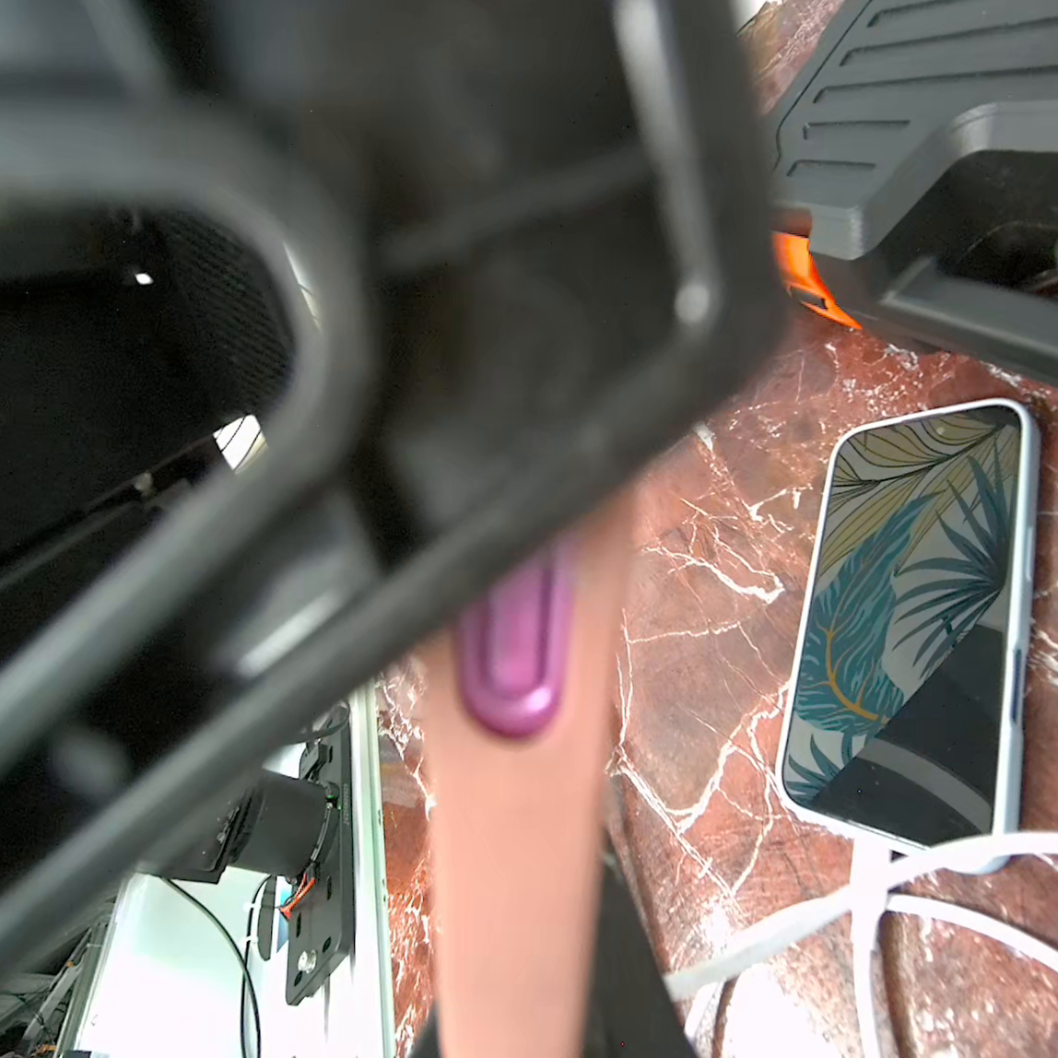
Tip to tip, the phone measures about 15.1cm.
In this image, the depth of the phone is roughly 21.2cm.
